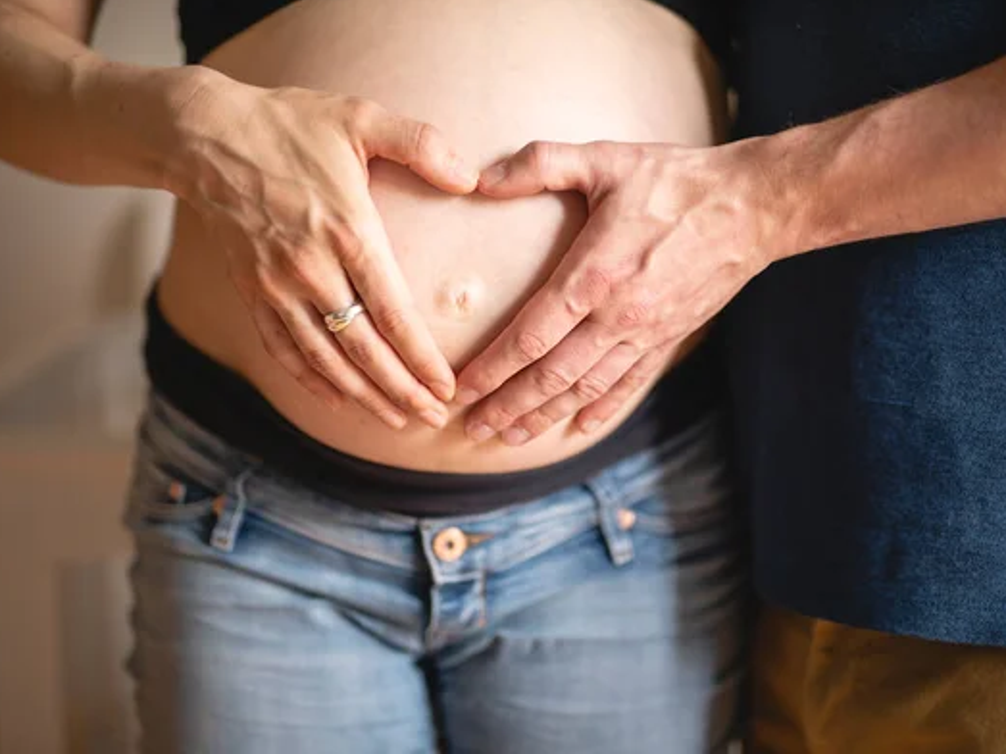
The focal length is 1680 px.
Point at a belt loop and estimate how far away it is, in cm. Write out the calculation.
Location: (612, 522)
Edge pixels: (599, 476), (624, 564)
Size in the image = √((624 - 599)² + (564 - 476)²) = 91 px
Actual size ≈ 5.3 cm
Depth = focal length · actual size / size in the image = 1680 · 5.3 / 91 = 97.8 cm
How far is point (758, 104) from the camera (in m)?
0.931
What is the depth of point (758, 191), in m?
0.838
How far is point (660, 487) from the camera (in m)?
0.981
